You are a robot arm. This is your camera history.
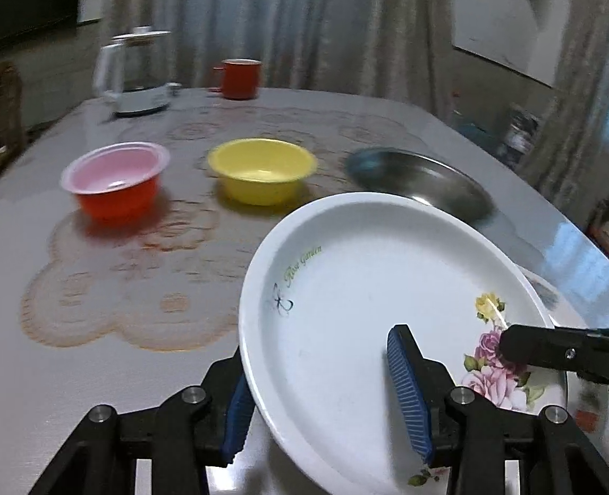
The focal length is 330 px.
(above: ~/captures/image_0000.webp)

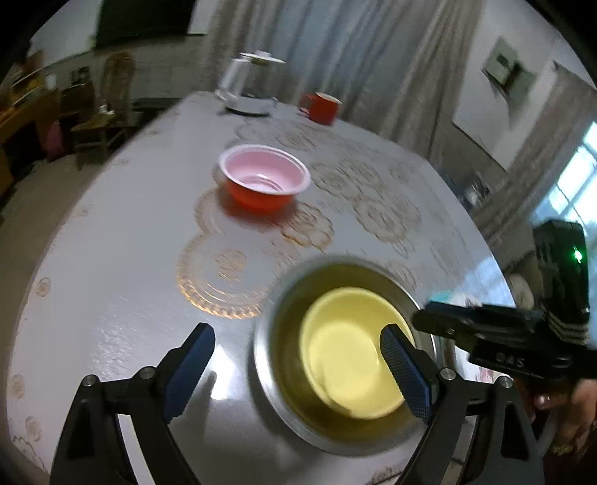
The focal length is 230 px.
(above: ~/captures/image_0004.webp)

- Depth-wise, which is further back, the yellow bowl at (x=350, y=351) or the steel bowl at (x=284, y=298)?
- The yellow bowl is the farther one.
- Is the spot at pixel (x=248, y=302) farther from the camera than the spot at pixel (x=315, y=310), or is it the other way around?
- The spot at pixel (x=248, y=302), it's more distant.
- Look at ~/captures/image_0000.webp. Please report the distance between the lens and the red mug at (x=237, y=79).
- I'd estimate 646 mm.
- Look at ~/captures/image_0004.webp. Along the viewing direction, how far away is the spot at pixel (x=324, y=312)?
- Roughly 198 mm.
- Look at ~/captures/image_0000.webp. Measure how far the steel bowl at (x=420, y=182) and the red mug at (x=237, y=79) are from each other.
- Approximately 488 mm.
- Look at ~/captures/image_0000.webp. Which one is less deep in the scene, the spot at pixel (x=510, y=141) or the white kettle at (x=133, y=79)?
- It looks like the white kettle at (x=133, y=79) is nearer.
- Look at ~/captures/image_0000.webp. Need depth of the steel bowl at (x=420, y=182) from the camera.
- It's roughly 391 mm from the lens.
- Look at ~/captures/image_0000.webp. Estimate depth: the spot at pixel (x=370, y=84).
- I'd say 1738 mm.
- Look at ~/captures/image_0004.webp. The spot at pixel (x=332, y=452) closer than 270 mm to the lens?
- Yes.
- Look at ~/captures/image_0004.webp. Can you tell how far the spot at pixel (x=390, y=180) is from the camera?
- Looks like 510 mm.
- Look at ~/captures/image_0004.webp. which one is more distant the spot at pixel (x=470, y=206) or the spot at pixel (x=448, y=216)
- I think the spot at pixel (x=470, y=206).
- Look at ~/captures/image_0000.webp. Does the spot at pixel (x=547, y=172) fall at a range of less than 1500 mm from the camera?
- No.
